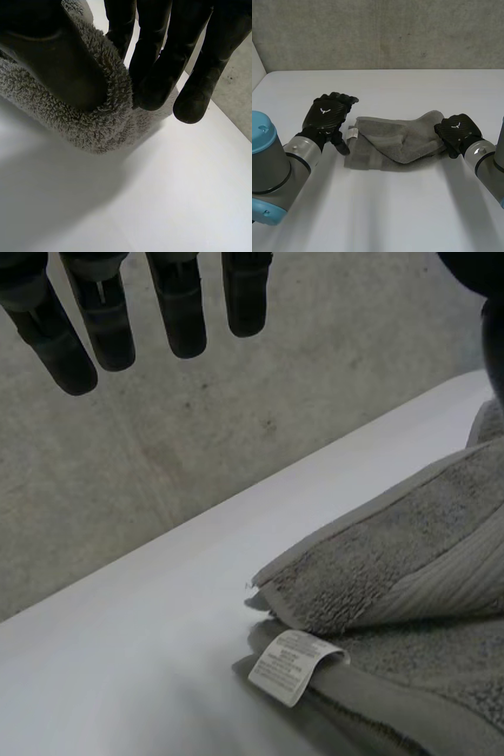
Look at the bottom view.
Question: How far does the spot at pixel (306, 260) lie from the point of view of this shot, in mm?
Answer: It's roughly 694 mm from the lens.

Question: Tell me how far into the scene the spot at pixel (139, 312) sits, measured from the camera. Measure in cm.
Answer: Close to 61.7 cm.

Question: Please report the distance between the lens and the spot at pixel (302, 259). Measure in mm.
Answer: Around 691 mm.

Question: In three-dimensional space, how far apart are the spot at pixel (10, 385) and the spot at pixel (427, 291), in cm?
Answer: Straight line: 67.0 cm.

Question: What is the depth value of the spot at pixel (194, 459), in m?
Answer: It's 0.670 m away.

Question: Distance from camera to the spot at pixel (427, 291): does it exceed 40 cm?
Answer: Yes

